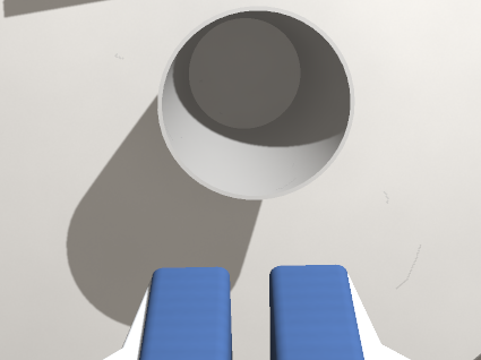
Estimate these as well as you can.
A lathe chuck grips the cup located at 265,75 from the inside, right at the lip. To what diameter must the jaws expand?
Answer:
~59 mm
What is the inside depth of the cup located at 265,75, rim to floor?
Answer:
~58 mm
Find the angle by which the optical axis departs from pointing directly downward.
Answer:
~17 deg
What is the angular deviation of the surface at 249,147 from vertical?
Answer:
~9 deg
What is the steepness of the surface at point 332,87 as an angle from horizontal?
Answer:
~82 deg
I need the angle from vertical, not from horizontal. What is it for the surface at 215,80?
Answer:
~90 deg
